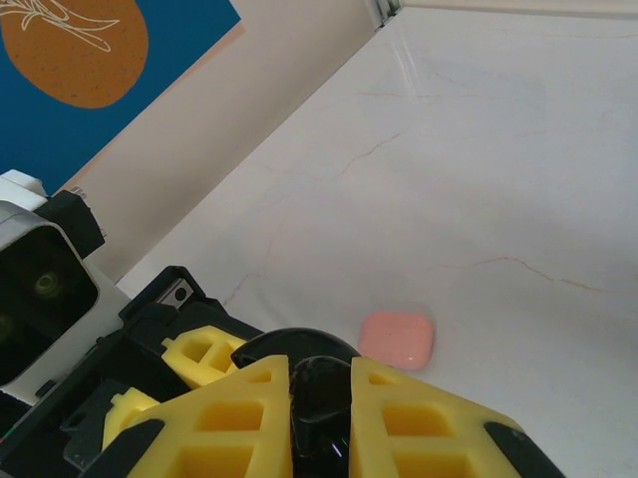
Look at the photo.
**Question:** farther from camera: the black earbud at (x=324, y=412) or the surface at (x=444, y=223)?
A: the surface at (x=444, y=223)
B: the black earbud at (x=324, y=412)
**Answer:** A

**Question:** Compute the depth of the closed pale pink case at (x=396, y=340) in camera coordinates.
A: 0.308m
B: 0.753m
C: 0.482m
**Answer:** A

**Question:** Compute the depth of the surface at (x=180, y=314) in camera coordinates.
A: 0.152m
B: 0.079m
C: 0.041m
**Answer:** A

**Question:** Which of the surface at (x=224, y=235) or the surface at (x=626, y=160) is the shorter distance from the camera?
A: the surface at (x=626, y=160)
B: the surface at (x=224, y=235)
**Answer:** A

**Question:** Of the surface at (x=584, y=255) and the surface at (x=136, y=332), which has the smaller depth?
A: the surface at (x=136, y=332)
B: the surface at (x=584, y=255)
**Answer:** A

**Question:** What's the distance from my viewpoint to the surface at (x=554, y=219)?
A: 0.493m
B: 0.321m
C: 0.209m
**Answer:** B

